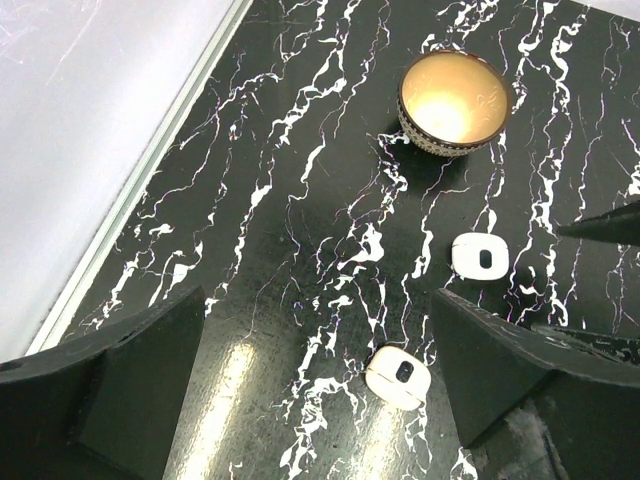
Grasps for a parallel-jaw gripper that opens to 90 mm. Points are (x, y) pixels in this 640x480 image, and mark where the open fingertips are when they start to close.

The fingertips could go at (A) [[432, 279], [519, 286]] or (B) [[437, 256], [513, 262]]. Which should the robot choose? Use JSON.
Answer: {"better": "B", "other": "slips"}

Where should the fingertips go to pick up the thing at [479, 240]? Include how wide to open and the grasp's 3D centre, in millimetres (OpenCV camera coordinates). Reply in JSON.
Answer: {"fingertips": [[439, 256], [511, 261]], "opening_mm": 73, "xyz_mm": [153, 15, 386]}

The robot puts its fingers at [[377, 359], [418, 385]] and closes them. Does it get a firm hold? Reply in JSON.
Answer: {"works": false, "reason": "too_narrow"}

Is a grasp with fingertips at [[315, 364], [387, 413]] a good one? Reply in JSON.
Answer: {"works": false, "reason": "slips"}

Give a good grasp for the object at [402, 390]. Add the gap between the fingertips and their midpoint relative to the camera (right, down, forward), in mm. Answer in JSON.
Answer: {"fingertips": [[358, 355], [432, 399]], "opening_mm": 75, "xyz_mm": [66, 120, 350]}

